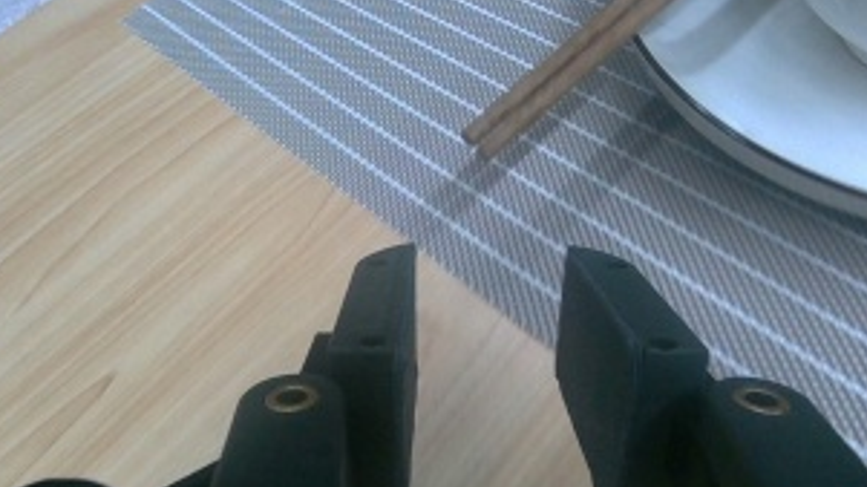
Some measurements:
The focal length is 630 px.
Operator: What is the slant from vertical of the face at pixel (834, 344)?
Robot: 90°
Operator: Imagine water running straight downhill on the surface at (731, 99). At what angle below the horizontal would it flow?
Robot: 18°
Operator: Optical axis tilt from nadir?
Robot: 33°
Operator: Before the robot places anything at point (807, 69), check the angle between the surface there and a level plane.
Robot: 4°
